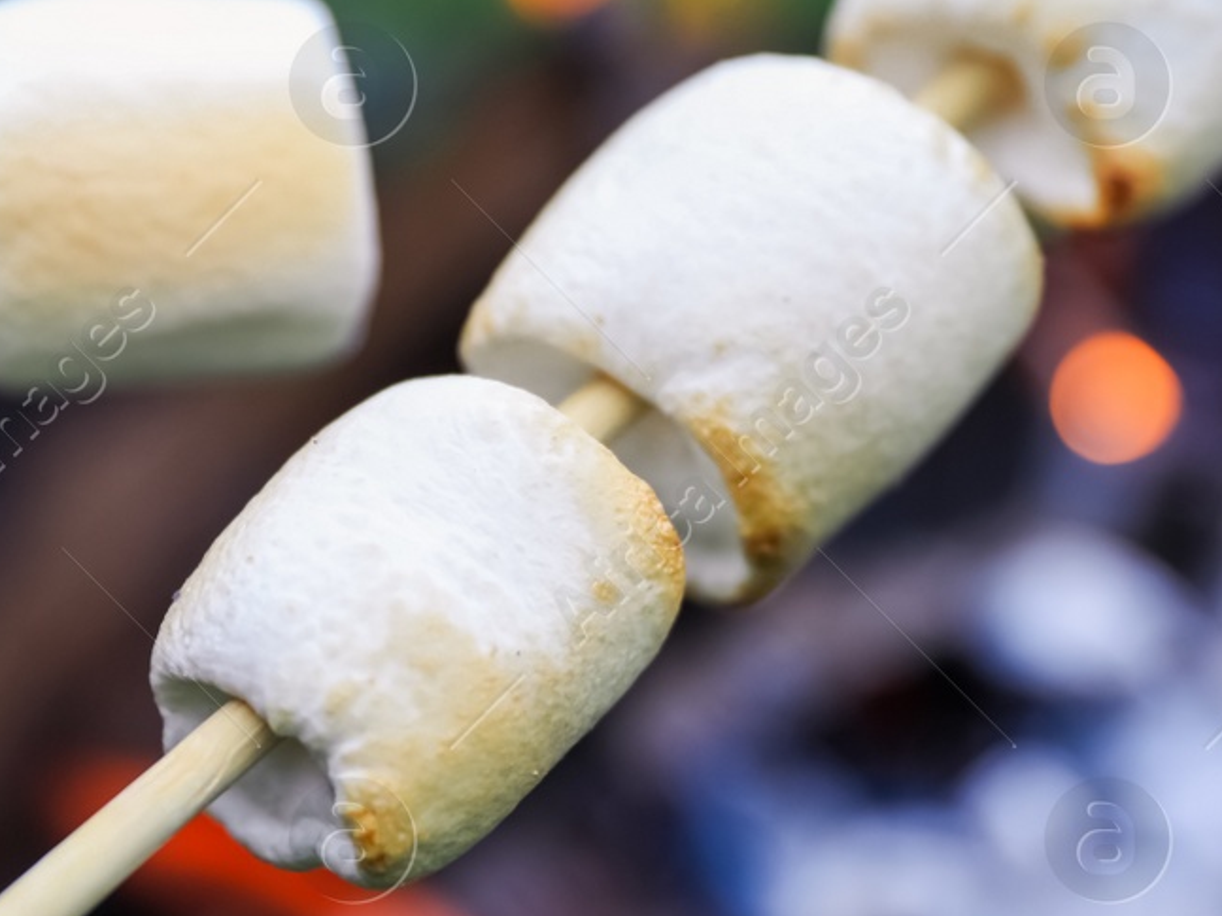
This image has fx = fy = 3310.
**Grasp planning: width of the marshmallow located at <769, 301>? [mm]**
26 millimetres or so.

**please estimate depth for the row of marshmallows located at <726, 306>
[mm]**
The camera is 189 millimetres from the row of marshmallows located at <726, 306>.

**What depth would a depth sensor at the camera report for the marshmallow located at <769, 301>? [mm]**
Somewhere near 190 millimetres.

